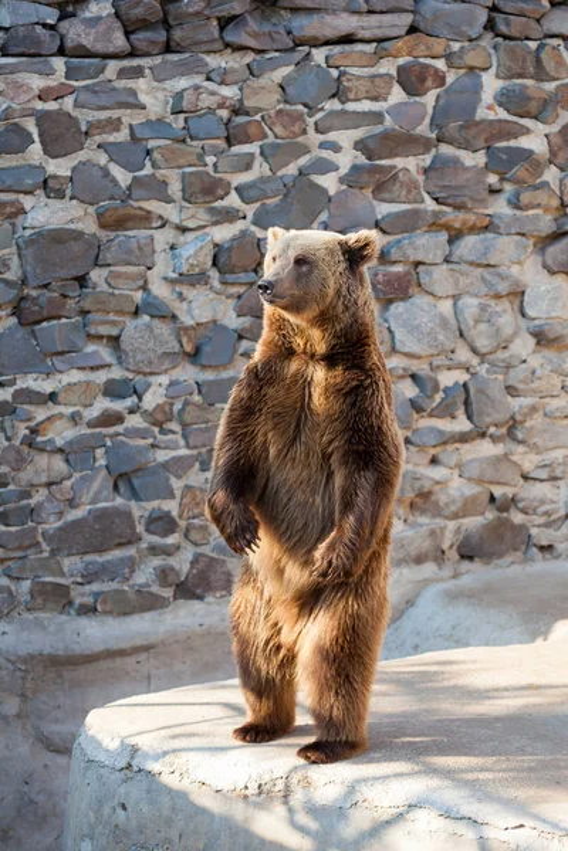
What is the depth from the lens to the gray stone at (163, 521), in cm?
1158.6
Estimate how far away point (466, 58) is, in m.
12.24
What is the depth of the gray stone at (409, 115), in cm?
1207.0
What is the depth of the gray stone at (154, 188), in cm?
1131.2
